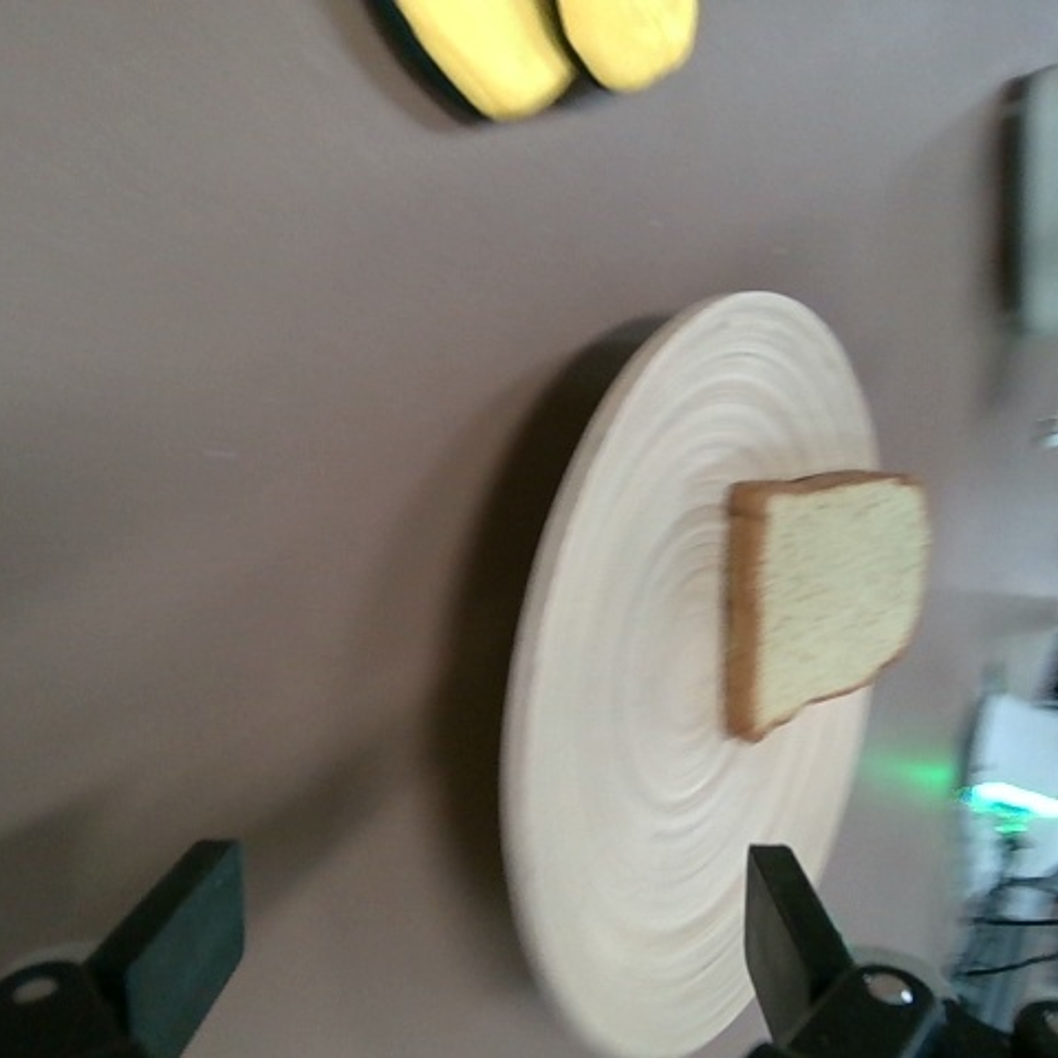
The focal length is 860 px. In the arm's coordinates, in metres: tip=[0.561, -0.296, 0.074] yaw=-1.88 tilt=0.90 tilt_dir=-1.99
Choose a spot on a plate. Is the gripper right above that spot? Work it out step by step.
Plate: pixel (655, 730)
Going straight down, the gripper lands at: (255, 753)
Offset right in the picture ≈ 0.158 m
Offset up in the picture ≈ -0.042 m (as if seen from straight overhead; perspective puts the point's pixel above the landing spot)
Picture right, in the arm's axes = (cos(yaw), sin(yaw)) = (cos(-1.88), sin(-1.88)) = (-0.304, -0.953)
Picture up, in the arm's axes = (-sin(yaw), cos(yaw)) = (0.953, -0.304)
Move = offset right × picture right + offset up × picture up = 0.158 × (-0.304, -0.953) + (-0.042) × (0.953, -0.304) = (-0.088, -0.138) m
New position = tip + move = (0.561, -0.296) + (-0.088, -0.138) = (0.473, -0.434) m
Length of the move = √((-0.088)² + (-0.138)²) = 0.164 m
Lined up (within 0.02 m)? 0.164 ≥ 0.02, so no
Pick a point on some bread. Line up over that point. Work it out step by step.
Bread: pixel (825, 598)
Going straight down, the gripper lands at: (255, 753)
Offset right in the picture ≈ 0.265 m
Offset up in the picture ≈ -0.007 m (as if seen from straight overhead; perspective puts the point's pixel above the landing spot)
Picture right, in the arm's axes = (cos(yaw), sin(yaw)) = (cos(-1.88), sin(-1.88)) = (-0.304, -0.953)
Picture up, in the arm's axes = (-sin(yaw), cos(yaw)) = (0.953, -0.304)
Move = offset right × picture right + offset up × picture up = 0.265 × (-0.304, -0.953) + (-0.007) × (0.953, -0.304) = (-0.087, -0.250) m
New position = tip + move = (0.561, -0.296) + (-0.087, -0.250) = (0.474, -0.546) m
Length of the move = √((-0.087)² + (-0.250)²) = 0.265 m
Lined up before moving (within 0.02 m)? 0.265 ≥ 0.02, so no
